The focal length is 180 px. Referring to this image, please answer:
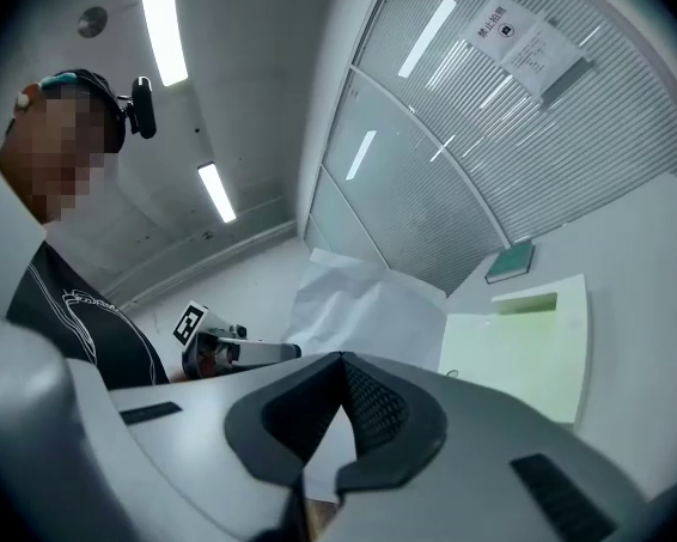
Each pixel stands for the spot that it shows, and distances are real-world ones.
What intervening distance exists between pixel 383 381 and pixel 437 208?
1244 mm

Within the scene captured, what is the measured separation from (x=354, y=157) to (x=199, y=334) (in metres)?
1.73

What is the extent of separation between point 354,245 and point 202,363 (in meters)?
2.12

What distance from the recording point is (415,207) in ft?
3.93

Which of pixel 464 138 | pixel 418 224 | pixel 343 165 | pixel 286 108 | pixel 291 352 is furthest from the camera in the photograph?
pixel 286 108

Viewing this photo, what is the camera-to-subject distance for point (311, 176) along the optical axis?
2.28 m

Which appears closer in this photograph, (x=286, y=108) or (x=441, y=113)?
(x=441, y=113)

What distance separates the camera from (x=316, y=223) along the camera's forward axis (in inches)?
117.28

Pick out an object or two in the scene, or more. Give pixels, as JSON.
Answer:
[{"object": "paper", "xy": [360, 305]}]

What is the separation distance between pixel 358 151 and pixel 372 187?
34.5 cm

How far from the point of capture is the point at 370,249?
1977 millimetres

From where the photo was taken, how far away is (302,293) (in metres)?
0.24

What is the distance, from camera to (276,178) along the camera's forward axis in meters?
3.35

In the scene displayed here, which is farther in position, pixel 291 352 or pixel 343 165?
pixel 343 165

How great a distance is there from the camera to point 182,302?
11.290 ft

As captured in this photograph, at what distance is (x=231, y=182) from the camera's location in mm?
2860

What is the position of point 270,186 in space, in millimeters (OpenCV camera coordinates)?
(-1418, -1759, 3449)

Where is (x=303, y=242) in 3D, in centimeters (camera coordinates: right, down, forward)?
(-81.5, -66.0, 409.9)
